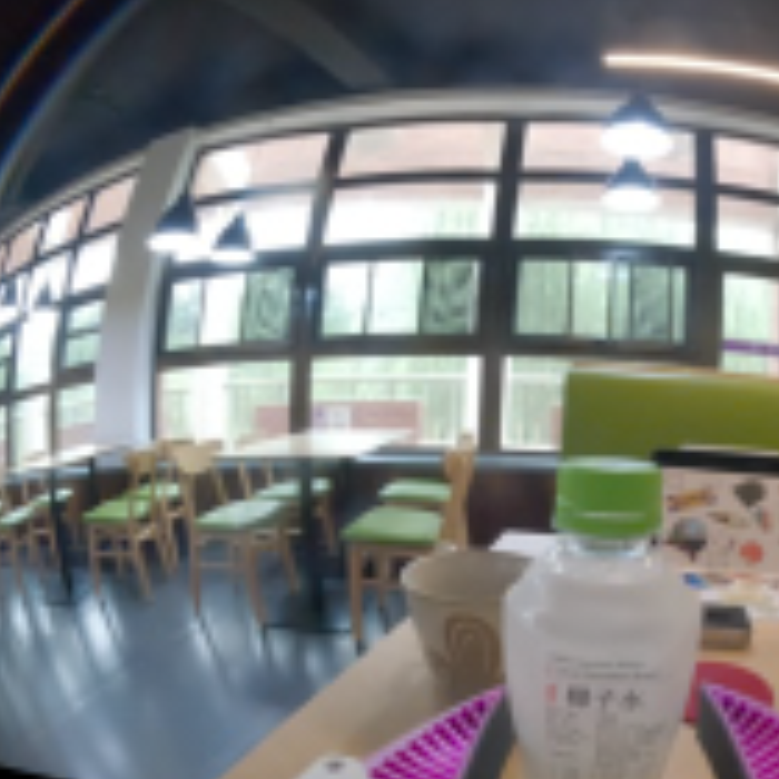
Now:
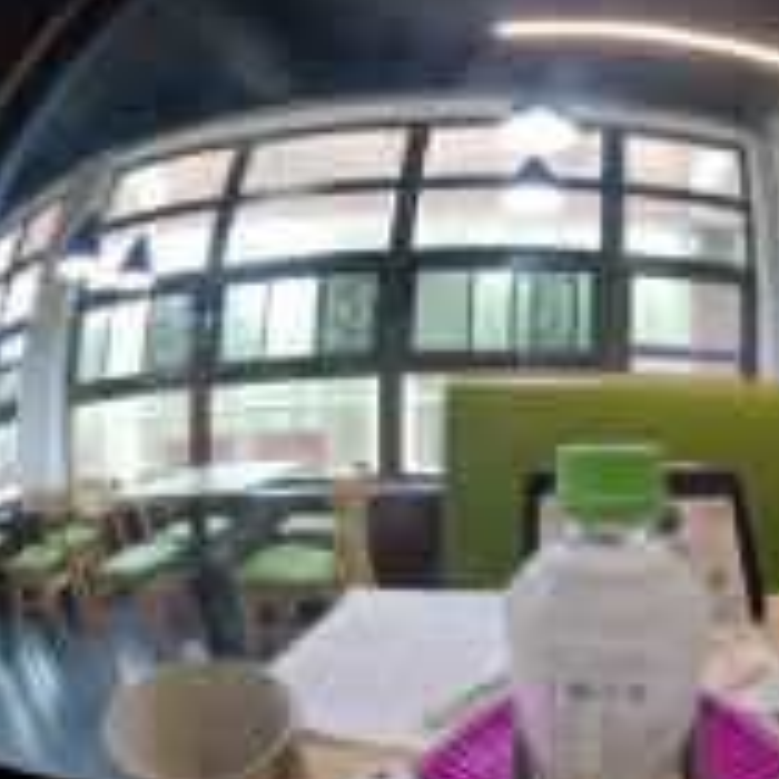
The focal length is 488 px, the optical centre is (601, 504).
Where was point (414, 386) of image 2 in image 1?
[514, 368]
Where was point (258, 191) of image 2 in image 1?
[355, 176]
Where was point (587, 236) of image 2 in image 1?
[681, 232]
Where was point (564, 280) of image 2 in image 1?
[660, 274]
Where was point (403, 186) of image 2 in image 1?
[503, 177]
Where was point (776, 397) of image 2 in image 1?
out of view
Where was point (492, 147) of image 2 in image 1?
[590, 145]
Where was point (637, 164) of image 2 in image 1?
[726, 163]
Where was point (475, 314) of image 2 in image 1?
[575, 302]
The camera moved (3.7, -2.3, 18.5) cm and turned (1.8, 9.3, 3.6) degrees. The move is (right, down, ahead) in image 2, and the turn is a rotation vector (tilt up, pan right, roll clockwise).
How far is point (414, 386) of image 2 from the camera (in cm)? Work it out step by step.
In image 1: (514, 368)
Lens distortion: too large to triangulate
Depth by eye: about 275.3 cm
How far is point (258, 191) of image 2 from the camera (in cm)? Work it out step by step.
In image 1: (355, 176)
Lens distortion: too large to triangulate
Depth by eye: about 213.5 cm
